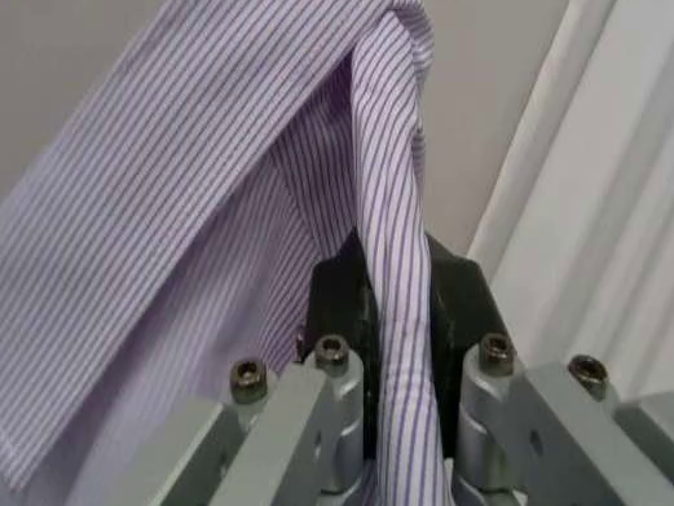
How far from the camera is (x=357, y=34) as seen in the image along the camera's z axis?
0.451ft

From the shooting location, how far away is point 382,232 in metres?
0.12

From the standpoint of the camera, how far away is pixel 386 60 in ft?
0.44

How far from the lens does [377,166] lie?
123 millimetres

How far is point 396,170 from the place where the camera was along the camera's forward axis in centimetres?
12.2

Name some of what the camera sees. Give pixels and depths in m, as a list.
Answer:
- shirt (390, 206): 0.119 m
